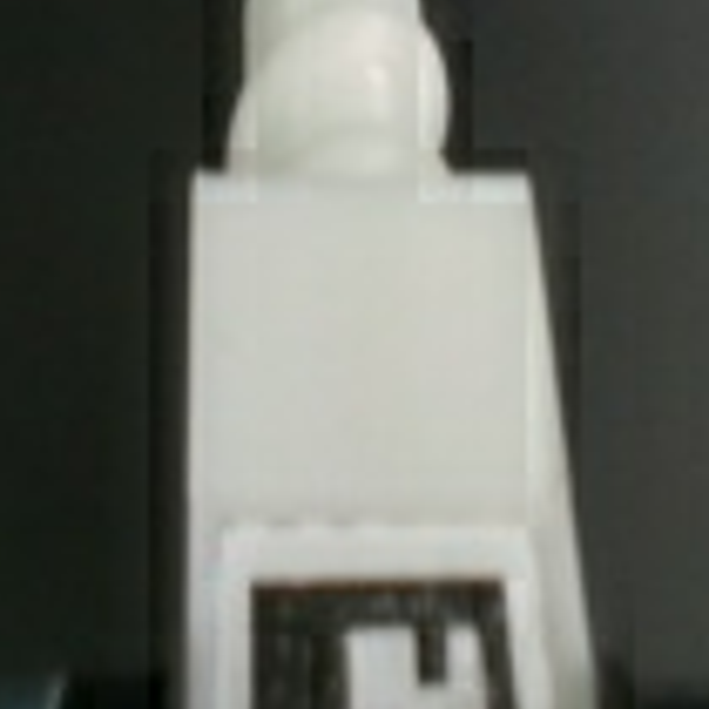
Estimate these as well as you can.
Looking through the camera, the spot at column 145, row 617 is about 155 mm away.
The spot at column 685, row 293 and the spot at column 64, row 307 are 98 mm apart.
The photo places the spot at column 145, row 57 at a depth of 167 mm.
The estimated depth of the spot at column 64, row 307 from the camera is 159 mm.
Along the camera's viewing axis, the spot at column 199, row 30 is 169 mm out.
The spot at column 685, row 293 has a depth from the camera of 175 mm.
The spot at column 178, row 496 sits 158 mm from the camera.
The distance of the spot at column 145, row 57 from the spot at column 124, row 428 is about 34 mm.
